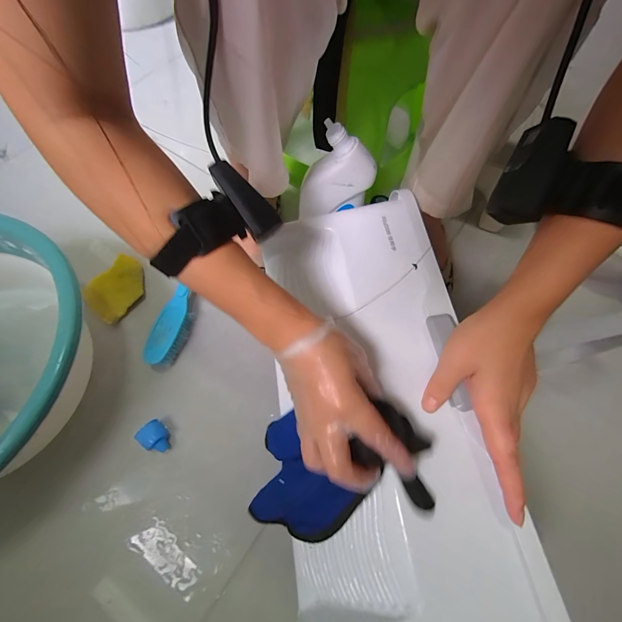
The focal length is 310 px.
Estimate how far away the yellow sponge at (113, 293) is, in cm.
47.9
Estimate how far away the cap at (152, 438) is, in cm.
40.0
